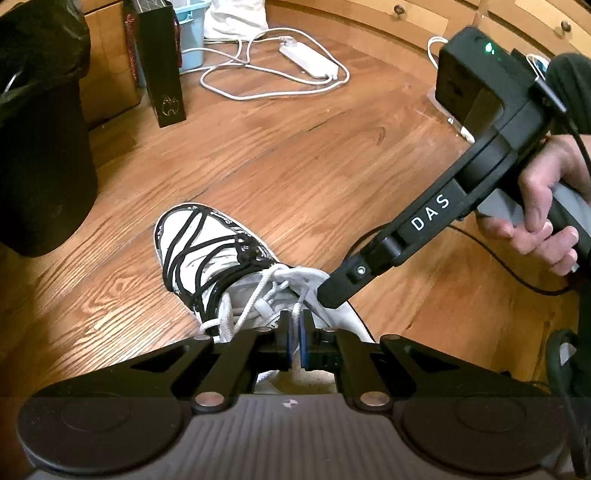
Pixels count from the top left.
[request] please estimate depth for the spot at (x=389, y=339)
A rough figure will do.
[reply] 0.09 m.
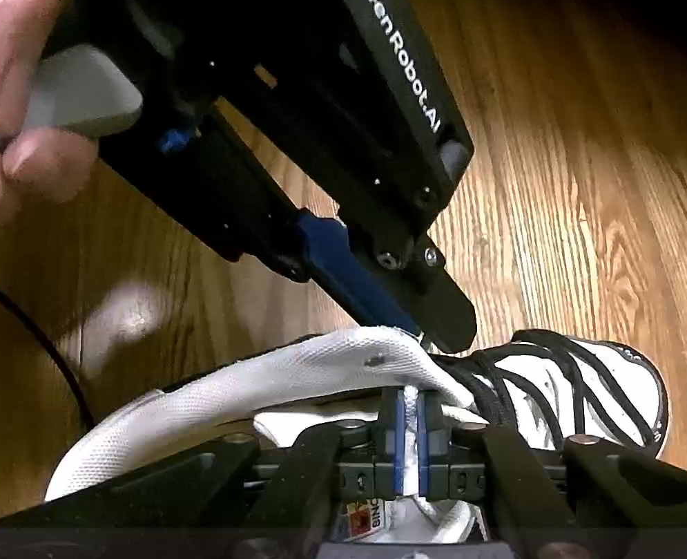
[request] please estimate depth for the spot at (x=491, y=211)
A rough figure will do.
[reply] 0.32 m.
